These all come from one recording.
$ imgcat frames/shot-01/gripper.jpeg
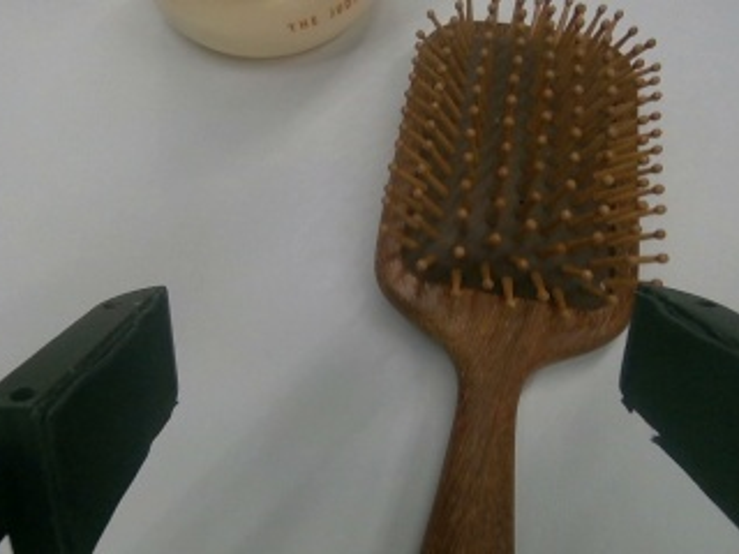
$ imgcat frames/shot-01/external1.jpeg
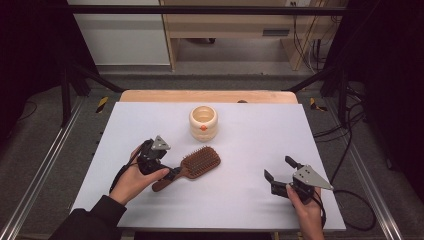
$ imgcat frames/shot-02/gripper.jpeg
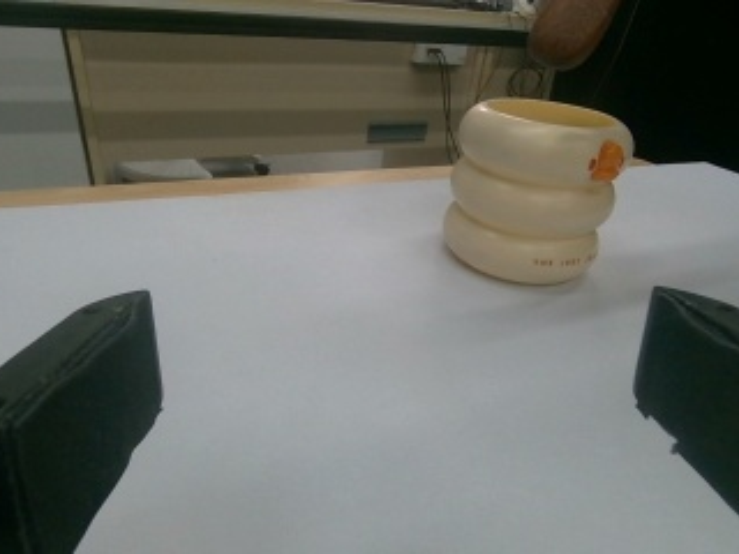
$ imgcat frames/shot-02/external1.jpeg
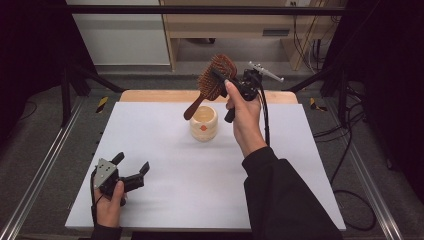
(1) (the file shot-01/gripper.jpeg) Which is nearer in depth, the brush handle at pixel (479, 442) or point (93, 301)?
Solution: The brush handle at pixel (479, 442) sits closer.
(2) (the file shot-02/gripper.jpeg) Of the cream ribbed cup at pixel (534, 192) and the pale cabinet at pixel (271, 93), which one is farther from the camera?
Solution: The pale cabinet is further.
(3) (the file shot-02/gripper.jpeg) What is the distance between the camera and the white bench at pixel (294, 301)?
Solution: It's about 282 millimeters away.
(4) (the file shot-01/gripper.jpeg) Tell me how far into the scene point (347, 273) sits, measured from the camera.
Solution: The depth is 175 millimeters.
